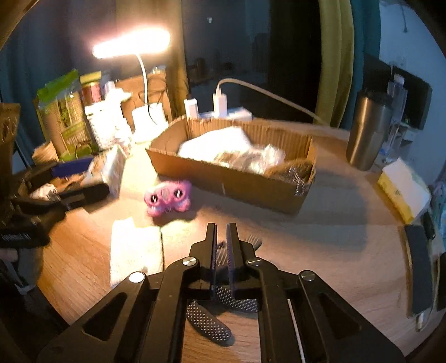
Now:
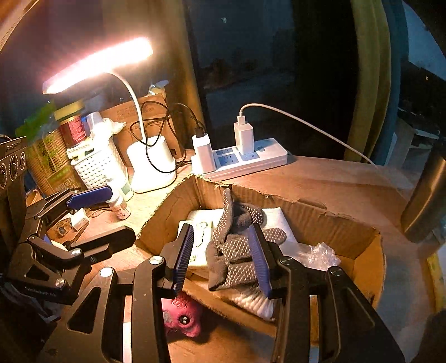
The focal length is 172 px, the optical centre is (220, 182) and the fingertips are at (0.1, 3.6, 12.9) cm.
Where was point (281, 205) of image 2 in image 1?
[241, 126]
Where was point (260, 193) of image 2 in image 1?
[229, 121]
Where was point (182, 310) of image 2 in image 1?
[177, 186]
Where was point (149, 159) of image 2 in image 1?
[150, 116]
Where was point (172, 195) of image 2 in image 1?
[171, 128]
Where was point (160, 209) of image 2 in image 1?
[163, 133]
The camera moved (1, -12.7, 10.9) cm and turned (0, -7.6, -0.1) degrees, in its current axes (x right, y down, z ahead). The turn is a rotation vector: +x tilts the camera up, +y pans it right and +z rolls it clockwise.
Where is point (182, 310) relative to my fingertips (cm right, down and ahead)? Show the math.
In image 1: (177, 186)
Lens distortion: too large to triangulate
Depth: about 13.9 cm
Right of the camera: about -3.9 cm
Down from the camera: about 13.3 cm
Offset = (right, down, depth) - fingertips = (-3.9, 13.3, 13.9) - (0.1, 3.6, 12.9) = (-4.0, 9.7, 1.0) cm
Would the fingertips close on that exact spot? no
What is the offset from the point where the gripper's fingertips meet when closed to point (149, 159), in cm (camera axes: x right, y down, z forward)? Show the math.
In image 1: (150, 116)
Lens distortion: too large to triangulate
Depth: about 31.2 cm
Right of the camera: about -13.9 cm
Down from the camera: about -4.6 cm
Offset = (right, down, depth) - fingertips = (-13.9, -4.6, 31.2) - (0.1, 3.6, 12.9) = (-14.0, -8.2, 18.3) cm
Would the fingertips close on that exact spot? no
